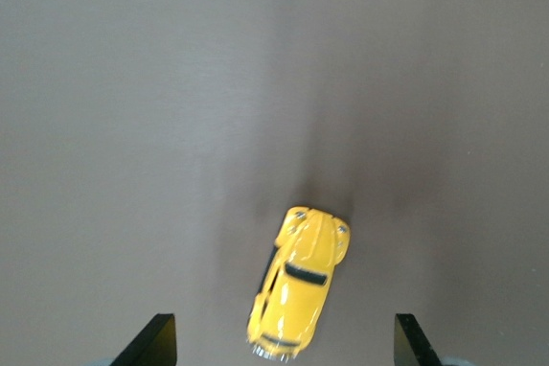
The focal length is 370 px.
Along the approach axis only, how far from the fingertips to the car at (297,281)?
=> around 7.3 centimeters
